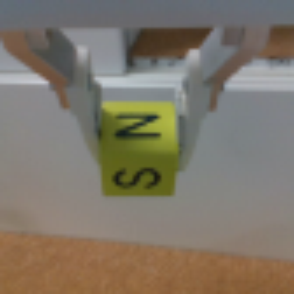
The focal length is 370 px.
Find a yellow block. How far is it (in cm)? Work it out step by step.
Pixel: (138, 152)
Opposite edges: (99, 148), (176, 148)
Span in the image = 176 - 99 = 77 px
Physical span: about 3.7 cm
Depth = focal length * physical span / span in the image = 370 * 3.7 / 77 = 17.8 cm
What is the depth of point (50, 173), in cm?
45.9
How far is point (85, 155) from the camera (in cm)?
43.3
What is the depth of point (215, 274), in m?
0.466
